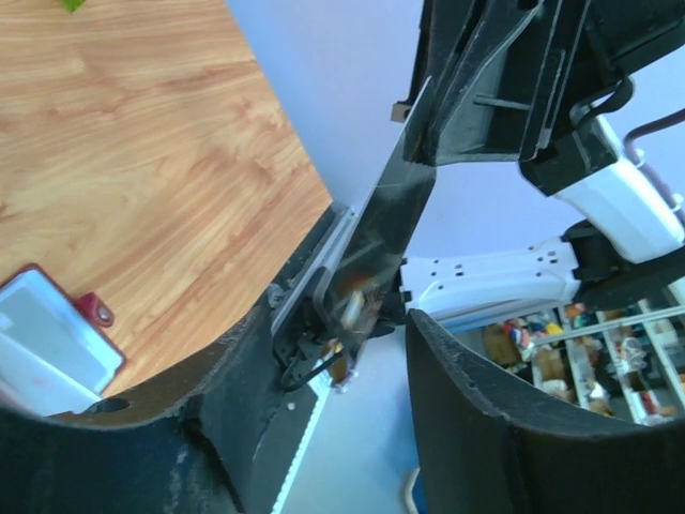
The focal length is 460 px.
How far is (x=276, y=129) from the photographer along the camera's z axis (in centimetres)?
72.1

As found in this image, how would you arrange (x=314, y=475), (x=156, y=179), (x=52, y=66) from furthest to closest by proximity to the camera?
(x=314, y=475) → (x=156, y=179) → (x=52, y=66)

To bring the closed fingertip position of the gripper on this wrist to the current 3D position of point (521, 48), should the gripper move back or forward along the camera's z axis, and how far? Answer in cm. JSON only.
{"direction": "forward", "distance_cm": 5.1}

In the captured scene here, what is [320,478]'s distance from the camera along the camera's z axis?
0.540m

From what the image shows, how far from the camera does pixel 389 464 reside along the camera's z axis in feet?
2.280

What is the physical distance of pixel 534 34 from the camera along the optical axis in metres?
0.196

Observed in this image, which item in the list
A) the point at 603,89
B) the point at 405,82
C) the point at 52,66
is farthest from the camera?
the point at 405,82

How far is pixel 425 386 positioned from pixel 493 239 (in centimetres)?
78.4

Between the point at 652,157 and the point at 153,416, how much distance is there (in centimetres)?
82.7

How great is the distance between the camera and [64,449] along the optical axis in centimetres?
4.1

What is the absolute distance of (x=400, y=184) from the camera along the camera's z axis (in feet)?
0.520

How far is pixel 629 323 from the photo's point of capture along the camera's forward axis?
5.132 metres

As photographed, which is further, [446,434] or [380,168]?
[380,168]

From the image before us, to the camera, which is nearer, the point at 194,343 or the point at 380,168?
the point at 194,343

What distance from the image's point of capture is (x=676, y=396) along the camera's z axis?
165.87 inches

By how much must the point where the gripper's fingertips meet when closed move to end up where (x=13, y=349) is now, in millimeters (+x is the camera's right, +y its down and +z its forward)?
(-211, 41, 145)

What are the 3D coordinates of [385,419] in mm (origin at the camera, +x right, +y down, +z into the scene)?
(69, 258, 733)

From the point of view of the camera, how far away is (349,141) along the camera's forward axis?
2.674 ft

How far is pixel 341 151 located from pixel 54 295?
0.580 meters

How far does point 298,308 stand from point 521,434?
556 mm

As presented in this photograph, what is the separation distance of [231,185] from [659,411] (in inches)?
194.84

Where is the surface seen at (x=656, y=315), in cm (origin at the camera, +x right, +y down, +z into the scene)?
(345.7, 64.1, 504.1)

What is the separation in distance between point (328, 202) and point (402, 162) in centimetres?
64.6

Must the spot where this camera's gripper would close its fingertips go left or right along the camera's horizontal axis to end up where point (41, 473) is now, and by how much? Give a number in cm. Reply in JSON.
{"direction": "left", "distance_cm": 2.4}

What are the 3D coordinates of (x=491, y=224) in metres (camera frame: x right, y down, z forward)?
(0.268, -0.059, 0.833)

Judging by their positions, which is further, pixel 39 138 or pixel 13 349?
pixel 39 138

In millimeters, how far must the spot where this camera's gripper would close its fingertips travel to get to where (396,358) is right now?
723
